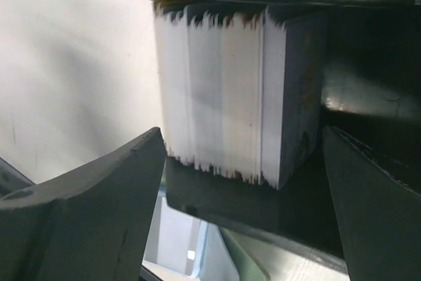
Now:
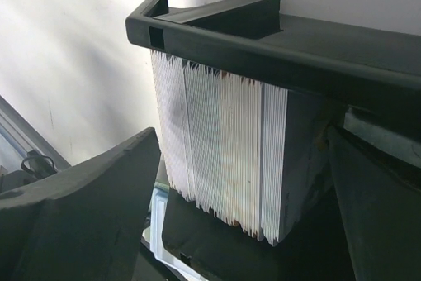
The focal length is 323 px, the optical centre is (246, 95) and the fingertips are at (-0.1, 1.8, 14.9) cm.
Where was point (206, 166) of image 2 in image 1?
[207, 123]
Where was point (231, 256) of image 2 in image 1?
[235, 202]
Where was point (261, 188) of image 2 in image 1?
[262, 130]
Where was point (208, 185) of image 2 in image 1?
[208, 142]
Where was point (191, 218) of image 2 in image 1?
[192, 179]
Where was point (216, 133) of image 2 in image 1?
[218, 86]
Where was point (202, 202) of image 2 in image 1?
[201, 162]
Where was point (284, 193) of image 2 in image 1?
[283, 135]
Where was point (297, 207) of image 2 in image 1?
[291, 157]
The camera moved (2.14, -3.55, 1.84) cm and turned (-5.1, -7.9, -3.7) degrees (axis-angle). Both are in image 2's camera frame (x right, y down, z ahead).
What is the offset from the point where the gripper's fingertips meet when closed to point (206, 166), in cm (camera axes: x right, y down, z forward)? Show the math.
Same point in image 1: (207, 123)
Lens distortion: small
Without the rotation = (207, 123) rotated by (5.1, 7.9, 3.7) degrees = (251, 93)
Disparity in y = 93 - 166 = -73 px
Pixels from centre = 93 - 95 = -2 px
Depth = (focal length · move down - pixels from centre · move ahead) / disparity = (323 · (-3.55) - (-2) · 1.84) / (-73) = (-1146.65 - (-3.68)) / (-73) = -1142.97 / (-73) = 15.7 cm
Right of the camera = (x - centre x) · depth / focal length = (206 - 246) · 15.7 / 323 = -1.9 cm
Down from the camera = (y - centre y) · depth / focal length = (166 - 95) · 15.7 / 323 = 3.5 cm
From the fingertips = (right, down, depth) - fingertips = (-1.9, 3.5, 15.7) - (-0.1, 1.8, 14.9) = (-1.8, 1.7, 0.8) cm
Between the fingers? maybe
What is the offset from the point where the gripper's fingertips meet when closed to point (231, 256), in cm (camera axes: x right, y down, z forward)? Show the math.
Same point in image 1: (235, 202)
Lens distortion: small
Without the rotation = (235, 202) rotated by (5.1, 7.9, 3.7) degrees = (274, 172)
Disparity in y = 172 - 256 = -84 px
Pixels from centre = 172 - 95 = 77 px
Depth = (focal length · move down - pixels from centre · move ahead) / disparity = (323 · (-3.55) - 77 · 1.84) / (-84) = (-1146.65 - 141.68) / (-84) = -1288.33 / (-84) = 15.3 cm
Right of the camera = (x - centre x) · depth / focal length = (231 - 246) · 15.3 / 323 = -0.7 cm
Down from the camera = (y - centre y) · depth / focal length = (256 - 95) · 15.3 / 323 = 7.6 cm
From the fingertips = (right, down, depth) - fingertips = (-0.7, 7.6, 15.3) - (-0.1, 1.8, 14.9) = (-0.6, 5.8, 0.4) cm
Between the fingers? no
